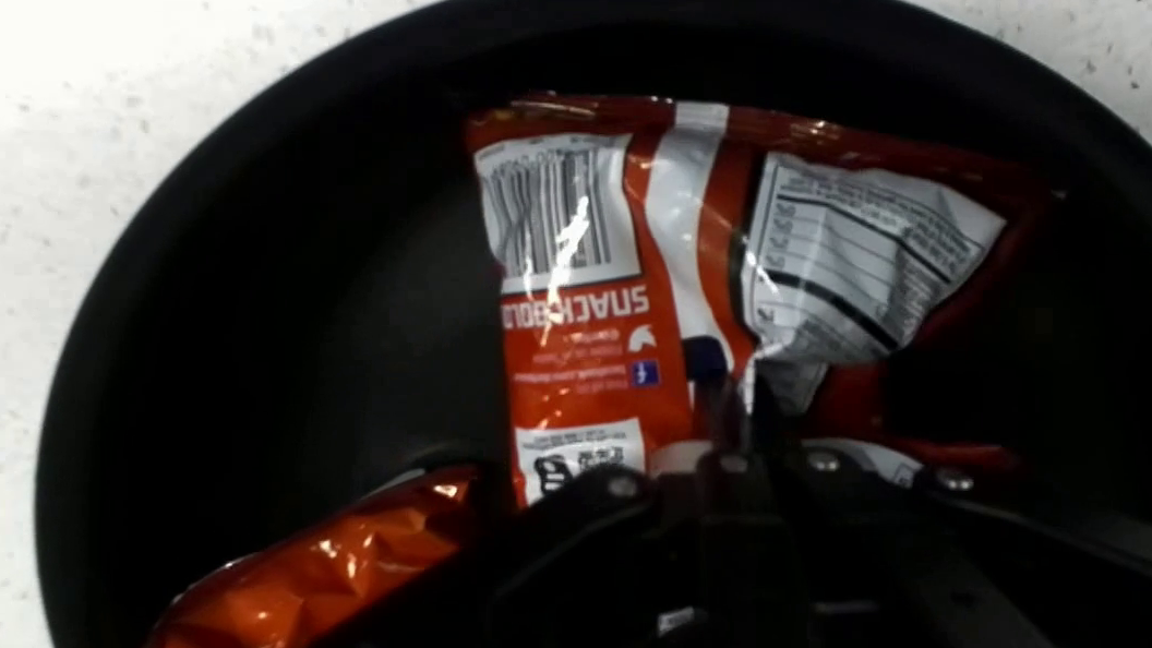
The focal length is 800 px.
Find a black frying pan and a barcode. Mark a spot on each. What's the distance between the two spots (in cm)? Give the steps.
Black frying pan: at (278, 371), depth ≈ 22.3 cm
Barcode: at (544, 207), depth ≈ 16.8 cm
Gap across the image ≈ 8.6 cm
Depth gap = 22.3 − 16.8 = 5.5 cm
Distance = √(gap across the image² + depth gap²) = √(8.6² + 5.5²) = 10.2 cm
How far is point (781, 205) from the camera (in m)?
0.15
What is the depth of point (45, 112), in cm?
21.3
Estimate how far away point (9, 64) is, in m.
0.21
